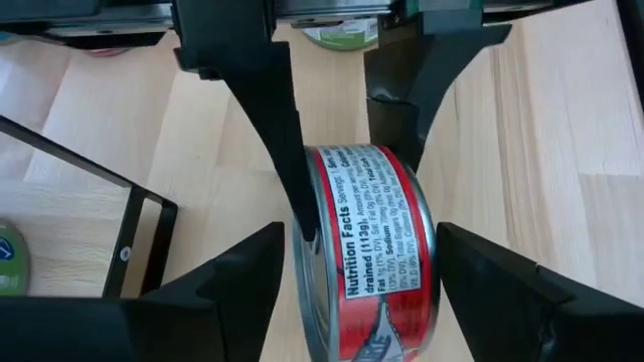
- Quick sanity check: is the can @ (365, 265) closer than 0.9 cm to the end effector tips? Format: JSON
- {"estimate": false}
